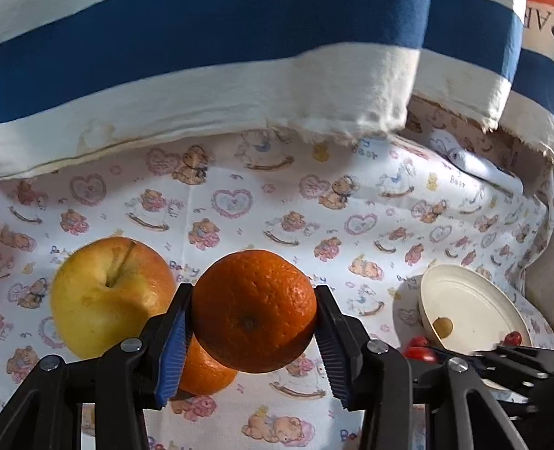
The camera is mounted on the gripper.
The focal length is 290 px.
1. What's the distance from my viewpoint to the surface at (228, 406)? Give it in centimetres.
16.5 cm
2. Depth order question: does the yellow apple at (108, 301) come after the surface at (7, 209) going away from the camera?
no
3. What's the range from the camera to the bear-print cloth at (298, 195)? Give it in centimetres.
25.7 cm
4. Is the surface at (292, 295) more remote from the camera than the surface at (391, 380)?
yes
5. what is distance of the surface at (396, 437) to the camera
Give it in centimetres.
4.5 cm
